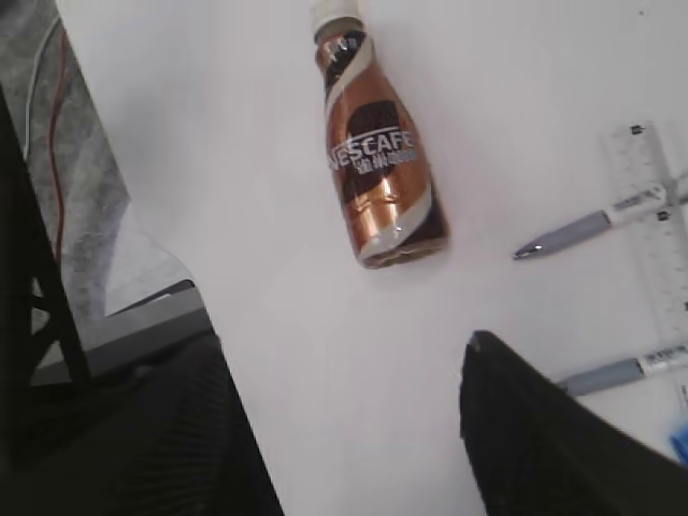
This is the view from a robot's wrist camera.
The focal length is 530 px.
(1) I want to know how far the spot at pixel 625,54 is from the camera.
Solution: 31.7 cm.
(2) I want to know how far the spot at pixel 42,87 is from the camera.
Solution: 153.8 cm.
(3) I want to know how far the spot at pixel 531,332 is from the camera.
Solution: 31.7 cm.
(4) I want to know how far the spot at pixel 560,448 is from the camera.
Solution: 7.4 cm.
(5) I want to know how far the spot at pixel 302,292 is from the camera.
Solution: 36.1 cm.
